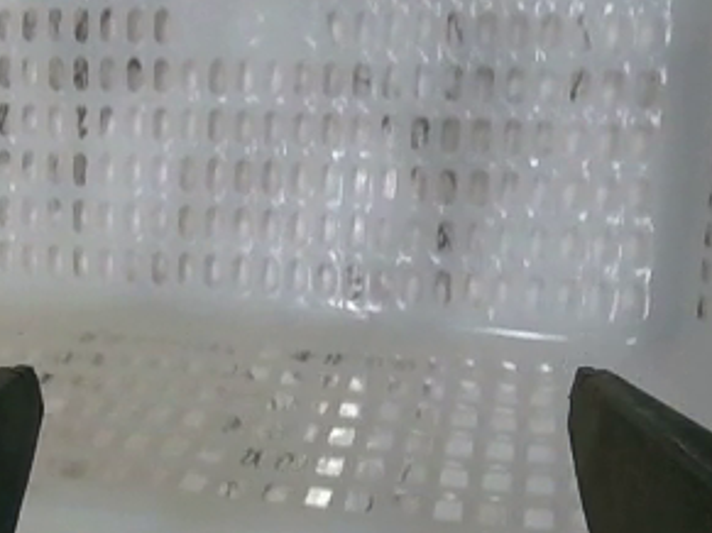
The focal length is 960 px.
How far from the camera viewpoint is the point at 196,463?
329mm

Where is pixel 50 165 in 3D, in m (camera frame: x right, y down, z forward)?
(-0.106, -0.035, 0.330)

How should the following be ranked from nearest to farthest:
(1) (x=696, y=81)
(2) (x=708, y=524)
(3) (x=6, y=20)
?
(2) (x=708, y=524) < (1) (x=696, y=81) < (3) (x=6, y=20)

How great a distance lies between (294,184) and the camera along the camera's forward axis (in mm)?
315

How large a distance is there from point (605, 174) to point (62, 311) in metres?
0.189

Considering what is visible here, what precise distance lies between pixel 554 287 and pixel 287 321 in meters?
0.088

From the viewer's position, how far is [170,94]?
317 millimetres

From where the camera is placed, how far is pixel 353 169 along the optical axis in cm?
30.9

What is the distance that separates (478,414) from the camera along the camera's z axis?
311mm

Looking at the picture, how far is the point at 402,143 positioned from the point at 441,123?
0.014 meters

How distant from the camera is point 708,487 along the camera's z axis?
9.5 cm

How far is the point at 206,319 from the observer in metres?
0.325

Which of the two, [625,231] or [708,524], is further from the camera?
[625,231]

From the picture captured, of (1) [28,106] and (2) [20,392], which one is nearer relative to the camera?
(2) [20,392]

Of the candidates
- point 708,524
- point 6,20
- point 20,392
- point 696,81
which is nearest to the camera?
point 708,524

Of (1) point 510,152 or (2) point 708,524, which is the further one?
(1) point 510,152

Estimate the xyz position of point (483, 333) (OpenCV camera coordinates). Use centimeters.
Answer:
(4.1, 2.2, 30.8)

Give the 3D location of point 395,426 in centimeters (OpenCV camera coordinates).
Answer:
(1.3, 5.3, 31.6)

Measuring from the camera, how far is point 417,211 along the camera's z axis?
0.307 m

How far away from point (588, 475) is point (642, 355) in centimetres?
17.0

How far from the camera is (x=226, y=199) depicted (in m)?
0.318

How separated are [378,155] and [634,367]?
0.105 m

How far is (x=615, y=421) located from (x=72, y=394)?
0.252m
